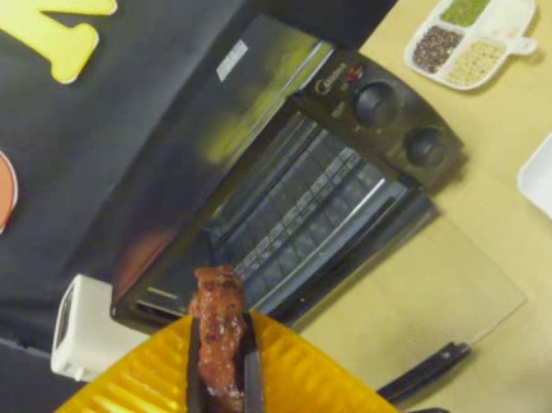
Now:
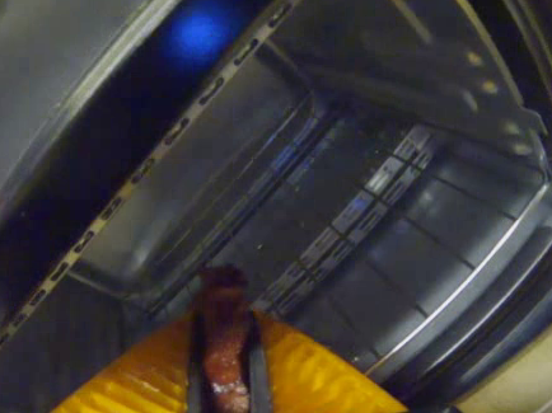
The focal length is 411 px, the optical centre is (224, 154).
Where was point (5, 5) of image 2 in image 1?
[106, 45]
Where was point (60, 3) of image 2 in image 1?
[148, 42]
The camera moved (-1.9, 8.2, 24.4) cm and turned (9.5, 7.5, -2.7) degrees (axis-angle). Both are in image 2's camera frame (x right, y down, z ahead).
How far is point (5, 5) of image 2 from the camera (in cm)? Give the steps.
In image 1: (106, 45)
Lens distortion: too large to triangulate
Depth by eye ≈ 38.6 cm
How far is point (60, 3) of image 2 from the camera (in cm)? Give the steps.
In image 1: (148, 42)
Lens distortion: too large to triangulate
Depth by eye ≈ 40.0 cm
